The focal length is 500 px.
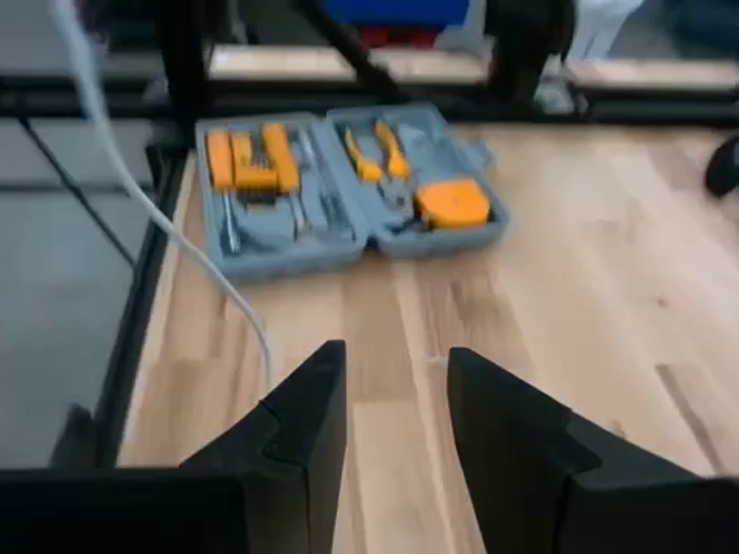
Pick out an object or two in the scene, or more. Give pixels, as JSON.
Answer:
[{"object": "cord", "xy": [191, 253]}]

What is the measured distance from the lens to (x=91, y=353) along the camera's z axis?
115.8 cm

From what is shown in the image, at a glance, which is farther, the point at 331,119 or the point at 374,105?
the point at 374,105

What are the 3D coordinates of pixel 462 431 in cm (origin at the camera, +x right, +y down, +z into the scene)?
(1.7, 2.9, 9.4)

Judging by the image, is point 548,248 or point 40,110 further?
point 40,110

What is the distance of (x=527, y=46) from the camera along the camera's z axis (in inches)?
20.46

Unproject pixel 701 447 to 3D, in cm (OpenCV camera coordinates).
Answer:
(21.3, 11.0, 32.4)

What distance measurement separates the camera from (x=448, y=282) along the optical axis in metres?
0.40

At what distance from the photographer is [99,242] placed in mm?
1391

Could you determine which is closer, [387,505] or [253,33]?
[387,505]

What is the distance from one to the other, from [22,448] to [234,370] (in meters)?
0.96

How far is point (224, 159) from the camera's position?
44.7 centimetres

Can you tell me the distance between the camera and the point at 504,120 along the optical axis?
57.2 centimetres

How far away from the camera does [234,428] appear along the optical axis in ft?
0.22

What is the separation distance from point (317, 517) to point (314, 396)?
18 mm

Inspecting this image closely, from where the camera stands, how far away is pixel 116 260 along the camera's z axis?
1.35 metres

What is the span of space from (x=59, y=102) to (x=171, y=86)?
0.12 metres
